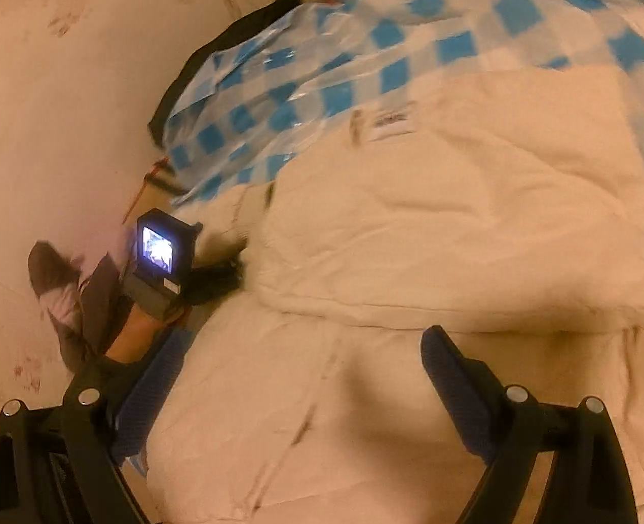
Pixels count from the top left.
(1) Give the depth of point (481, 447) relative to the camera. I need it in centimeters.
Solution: Its depth is about 6.8 cm.
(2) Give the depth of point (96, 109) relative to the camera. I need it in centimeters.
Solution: Its depth is about 67.6 cm.
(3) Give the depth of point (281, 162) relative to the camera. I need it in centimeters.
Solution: Its depth is about 46.4 cm.
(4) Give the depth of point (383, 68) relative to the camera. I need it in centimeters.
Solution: Its depth is about 37.4 cm.
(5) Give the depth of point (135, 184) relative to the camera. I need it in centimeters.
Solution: Its depth is about 77.8 cm.
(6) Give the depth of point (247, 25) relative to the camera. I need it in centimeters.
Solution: Its depth is about 49.6 cm.
